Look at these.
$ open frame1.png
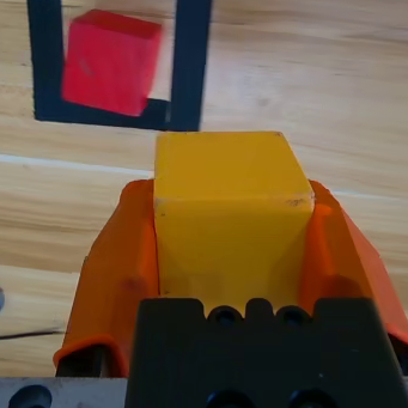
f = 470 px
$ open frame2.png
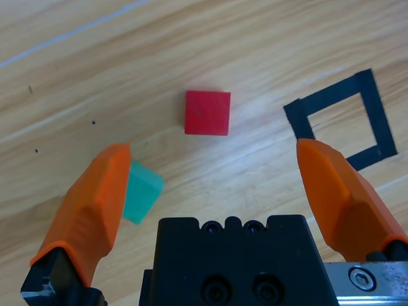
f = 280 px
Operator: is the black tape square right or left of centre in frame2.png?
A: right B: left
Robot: A
